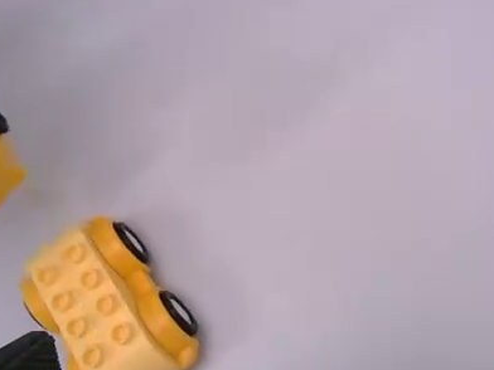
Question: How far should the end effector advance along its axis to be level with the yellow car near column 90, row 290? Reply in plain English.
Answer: In the pointing direction, the distance still to close between the jaws and the yellow car near column 90, row 290 is 4.5 inches.

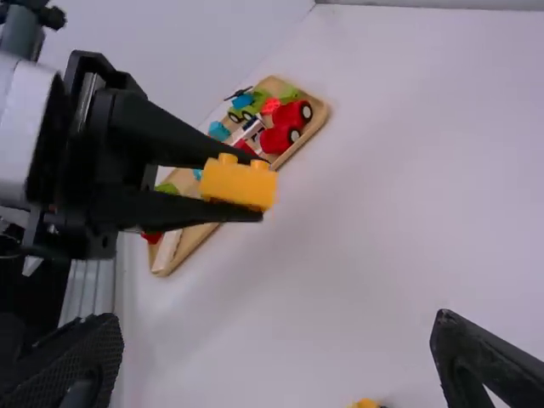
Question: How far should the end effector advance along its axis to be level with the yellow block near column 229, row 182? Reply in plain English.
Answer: In the pointing direction, the distance still to close between the jaws and the yellow block near column 229, row 182 is 2.7 inches.

